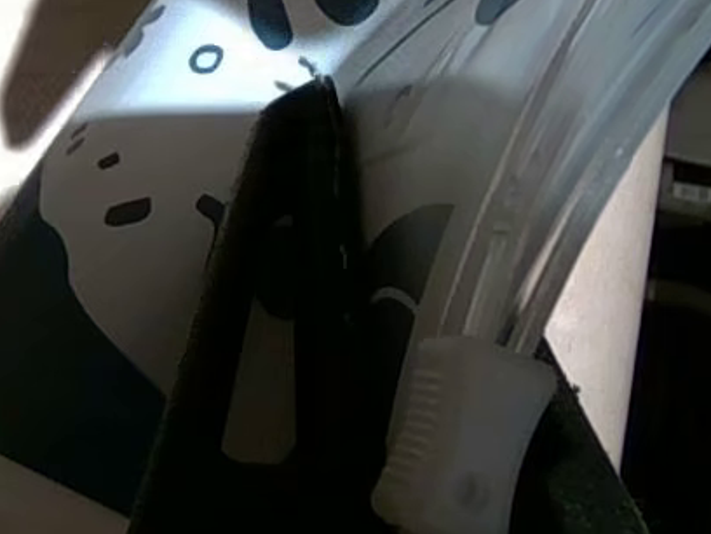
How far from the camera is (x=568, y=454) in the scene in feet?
0.277

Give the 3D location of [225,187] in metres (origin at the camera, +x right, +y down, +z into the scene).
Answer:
(-0.015, -0.009, 0.130)

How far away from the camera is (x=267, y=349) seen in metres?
0.093

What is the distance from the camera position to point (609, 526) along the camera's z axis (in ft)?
0.269

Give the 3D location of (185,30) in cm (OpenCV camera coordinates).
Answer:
(-2.1, -3.0, 13.9)

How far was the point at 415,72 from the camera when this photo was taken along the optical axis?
0.111 metres

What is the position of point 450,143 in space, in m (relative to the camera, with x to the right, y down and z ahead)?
(0.008, -0.010, 0.096)

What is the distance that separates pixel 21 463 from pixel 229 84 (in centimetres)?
5.0

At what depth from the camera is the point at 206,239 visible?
0.420 feet

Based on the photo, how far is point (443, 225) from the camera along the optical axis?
90 millimetres

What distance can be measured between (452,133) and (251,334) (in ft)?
0.078

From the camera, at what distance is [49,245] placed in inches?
5.10

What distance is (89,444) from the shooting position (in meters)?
0.122

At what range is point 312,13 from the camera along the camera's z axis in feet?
0.449
